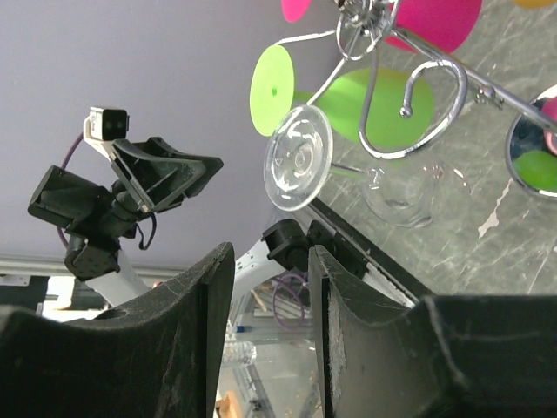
Identify the one closer to the camera: the spot at pixel (380, 236) or the spot at pixel (144, 180).
the spot at pixel (144, 180)
How far does the camera sit from the spot at pixel (282, 401)? Measure in cm.
roughly 83.9 cm
Measure the straight-line distance from the spot at pixel (380, 236) to the spot at pixel (144, 180). Measure in cm.
roughly 39.9 cm
